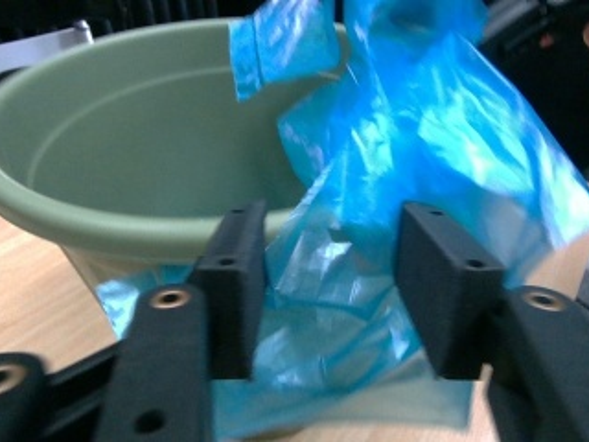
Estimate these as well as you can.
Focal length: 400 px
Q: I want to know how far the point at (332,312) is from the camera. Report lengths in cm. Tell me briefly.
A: The range from the camera to the point at (332,312) is 11.2cm.
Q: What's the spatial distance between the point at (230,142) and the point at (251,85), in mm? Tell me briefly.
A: The point at (230,142) and the point at (251,85) sit about 76mm from each other.
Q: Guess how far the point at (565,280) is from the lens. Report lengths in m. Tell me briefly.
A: In this image, the depth of the point at (565,280) is roughly 0.349m.
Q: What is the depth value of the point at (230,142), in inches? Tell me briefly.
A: The camera sees the point at (230,142) at a depth of 11.7in.
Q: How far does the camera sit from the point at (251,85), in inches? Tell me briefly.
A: From where the picture was taken, the point at (251,85) is about 9.0in away.
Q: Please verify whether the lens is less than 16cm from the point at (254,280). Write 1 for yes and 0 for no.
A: 1
